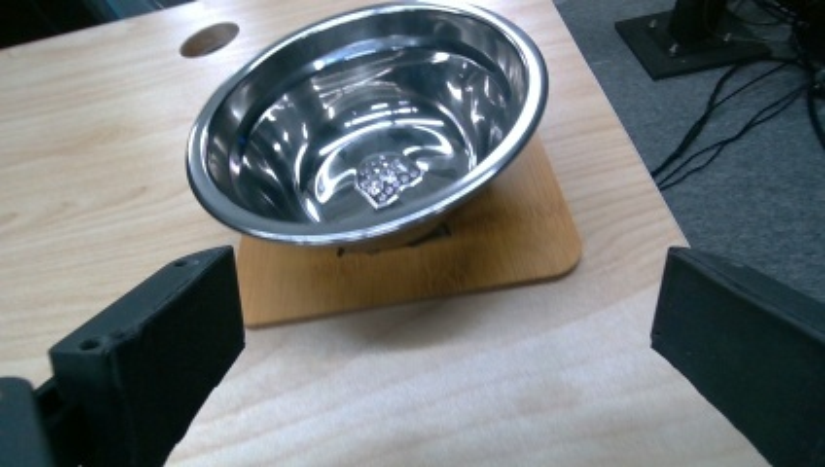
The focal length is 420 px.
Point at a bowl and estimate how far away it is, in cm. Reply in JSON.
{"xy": [376, 115], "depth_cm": 20.8}
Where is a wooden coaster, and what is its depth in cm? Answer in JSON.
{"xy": [510, 246], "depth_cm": 16.1}
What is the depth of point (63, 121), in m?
0.298
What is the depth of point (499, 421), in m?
0.130
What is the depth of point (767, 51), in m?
1.101
